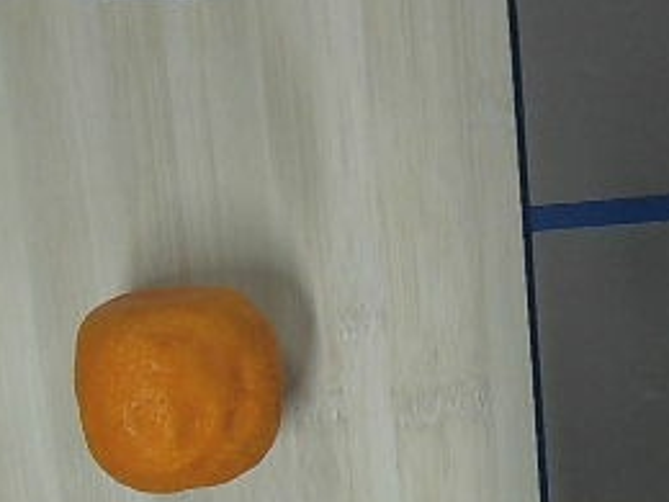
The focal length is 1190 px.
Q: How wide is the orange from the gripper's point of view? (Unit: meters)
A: My estimate is 0.068 m.
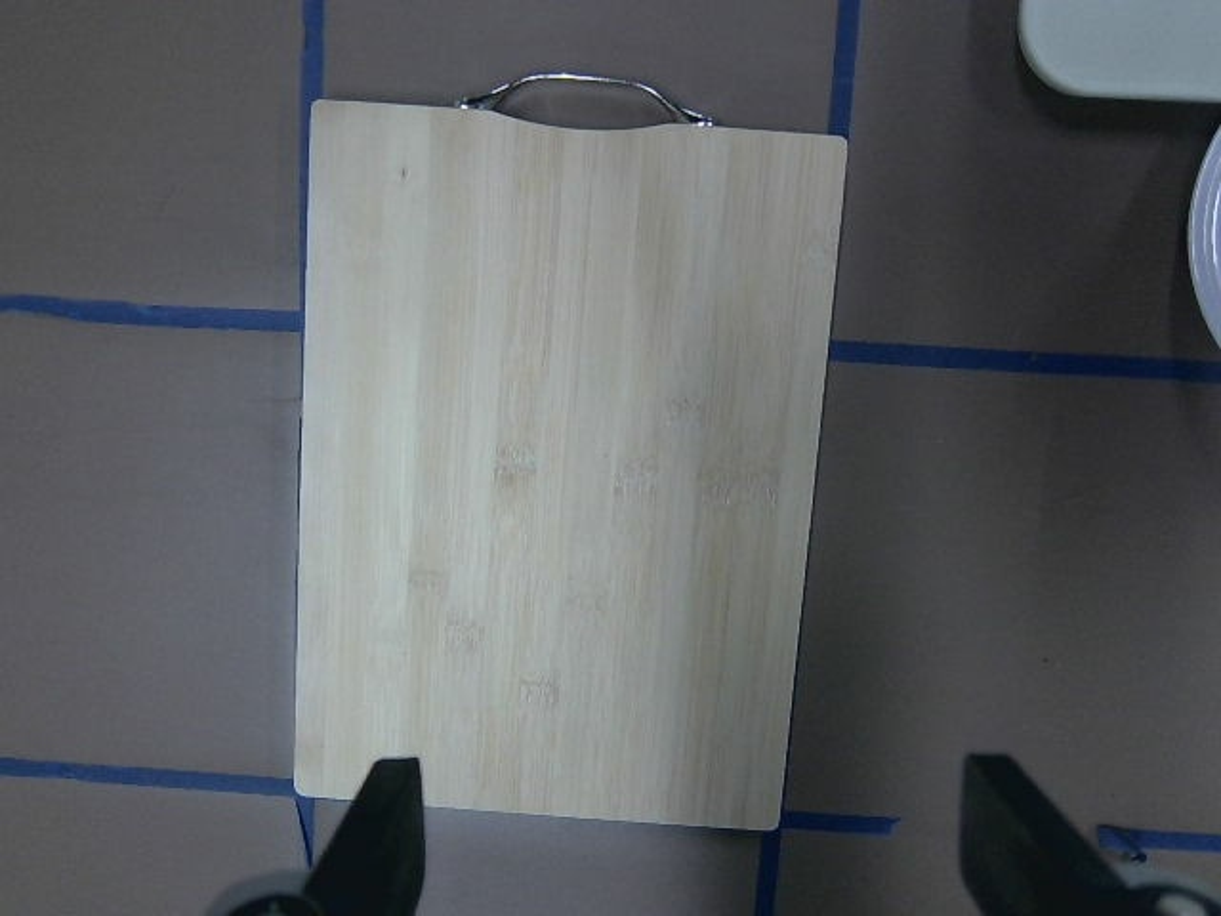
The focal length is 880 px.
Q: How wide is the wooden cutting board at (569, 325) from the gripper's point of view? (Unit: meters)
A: My estimate is 0.242 m.
